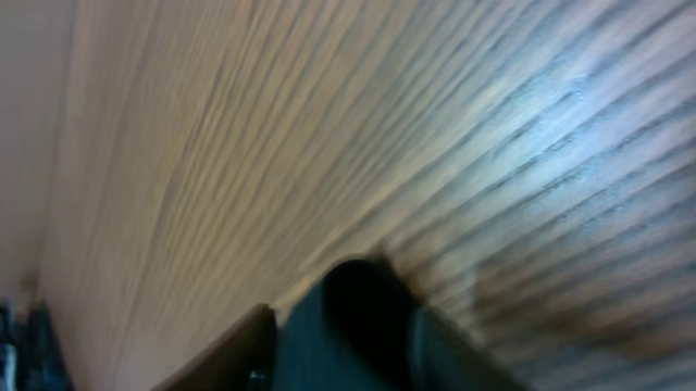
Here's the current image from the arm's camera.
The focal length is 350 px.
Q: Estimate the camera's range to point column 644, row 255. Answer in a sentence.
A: The camera is separated from point column 644, row 255 by 0.085m.
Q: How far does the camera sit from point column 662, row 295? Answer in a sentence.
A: Seen from the camera, point column 662, row 295 lies at a depth of 0.084m.
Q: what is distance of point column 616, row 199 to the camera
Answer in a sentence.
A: Looking through the camera, point column 616, row 199 is about 0.088m away.
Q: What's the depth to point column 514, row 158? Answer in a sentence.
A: The picture puts point column 514, row 158 at a depth of 0.102m.
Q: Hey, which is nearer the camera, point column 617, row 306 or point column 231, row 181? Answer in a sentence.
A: When point column 617, row 306 and point column 231, row 181 are compared by distance to the camera, the closer is point column 617, row 306.
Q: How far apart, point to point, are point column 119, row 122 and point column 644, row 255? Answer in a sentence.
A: In the real scene, point column 119, row 122 and point column 644, row 255 are separated by 0.362m, point to point.
